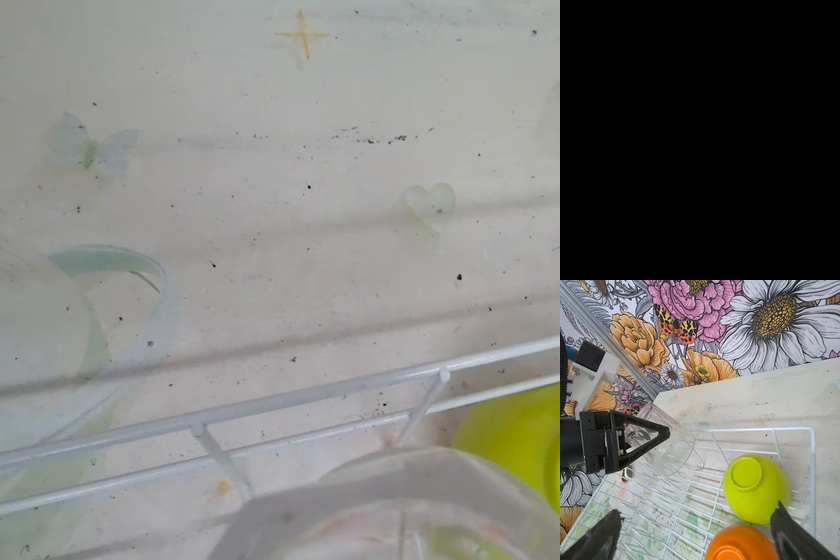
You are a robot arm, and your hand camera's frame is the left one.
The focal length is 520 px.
What's the distance from my viewpoint to pixel (x=273, y=354)?
0.291 metres
Report the depth value at pixel (x=537, y=452).
0.196 metres
Identify whichever of pixel (x=404, y=88) and pixel (x=178, y=559) lies farther from the camera.
Pixel (x=404, y=88)
What's the z-distance of pixel (x=85, y=423) from the camera?
0.281 metres
Tell me how far it is between pixel (x=85, y=423) and pixel (x=273, y=354).
0.093 metres
Report the point-to-point distance between pixel (x=178, y=559) and pixel (x=74, y=213).
0.176 metres
